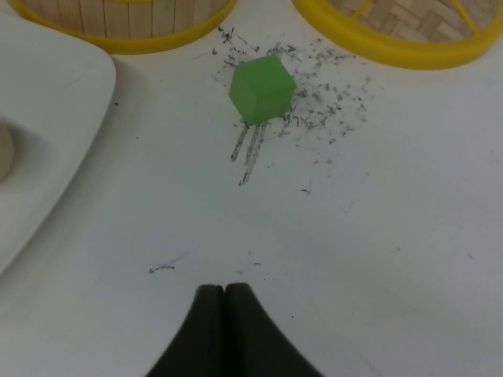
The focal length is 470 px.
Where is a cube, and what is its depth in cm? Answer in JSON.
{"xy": [263, 82], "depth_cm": 34.2}
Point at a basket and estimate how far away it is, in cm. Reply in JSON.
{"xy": [417, 34], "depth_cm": 40.3}
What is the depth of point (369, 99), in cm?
38.9
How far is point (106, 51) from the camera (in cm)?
38.3
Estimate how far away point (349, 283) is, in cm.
31.0
